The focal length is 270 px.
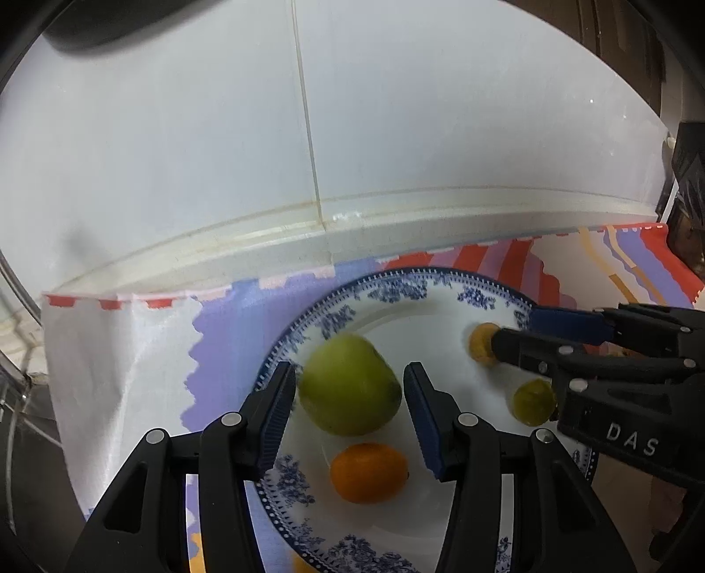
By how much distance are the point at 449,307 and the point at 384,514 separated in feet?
0.46

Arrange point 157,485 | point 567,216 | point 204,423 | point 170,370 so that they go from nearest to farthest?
point 157,485
point 204,423
point 170,370
point 567,216

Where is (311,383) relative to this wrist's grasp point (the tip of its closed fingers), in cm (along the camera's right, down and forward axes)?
(-1.4, -0.3, -3.2)

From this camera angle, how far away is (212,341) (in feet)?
0.61

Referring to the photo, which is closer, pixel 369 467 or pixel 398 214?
pixel 369 467

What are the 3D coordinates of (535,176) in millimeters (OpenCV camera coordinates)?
(188, -124, 205)

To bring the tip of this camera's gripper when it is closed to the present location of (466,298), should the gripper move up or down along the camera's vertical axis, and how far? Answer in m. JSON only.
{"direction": "up", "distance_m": 0.036}

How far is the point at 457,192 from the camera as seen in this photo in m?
0.21

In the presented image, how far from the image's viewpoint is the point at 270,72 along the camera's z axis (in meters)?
0.12

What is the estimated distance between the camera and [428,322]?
0.18m

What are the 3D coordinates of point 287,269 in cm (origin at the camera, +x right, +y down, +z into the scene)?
(-5.0, -2.4, 21.4)

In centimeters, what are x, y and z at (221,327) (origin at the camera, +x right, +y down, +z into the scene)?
(-9.8, 2.1, 19.1)

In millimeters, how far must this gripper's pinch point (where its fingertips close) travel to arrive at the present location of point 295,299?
87

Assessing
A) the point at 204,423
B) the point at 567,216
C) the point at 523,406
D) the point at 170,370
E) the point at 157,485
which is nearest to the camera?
the point at 157,485

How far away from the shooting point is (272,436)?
0.253ft

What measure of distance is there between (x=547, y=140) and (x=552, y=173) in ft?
0.14

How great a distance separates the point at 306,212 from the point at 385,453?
17.2 centimetres

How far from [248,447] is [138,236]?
0.21 meters

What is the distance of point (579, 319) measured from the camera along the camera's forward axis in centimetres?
11.0

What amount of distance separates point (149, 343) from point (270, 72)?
22.2 cm

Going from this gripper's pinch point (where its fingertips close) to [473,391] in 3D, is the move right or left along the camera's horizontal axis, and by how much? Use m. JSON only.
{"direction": "right", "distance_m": 0.075}

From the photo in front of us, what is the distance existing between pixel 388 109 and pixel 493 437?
193 mm

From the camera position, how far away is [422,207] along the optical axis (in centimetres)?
21.1

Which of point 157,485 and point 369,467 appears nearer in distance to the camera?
point 157,485

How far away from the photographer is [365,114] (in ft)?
0.50

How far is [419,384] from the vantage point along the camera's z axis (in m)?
0.10

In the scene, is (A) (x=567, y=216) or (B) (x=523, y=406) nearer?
(B) (x=523, y=406)
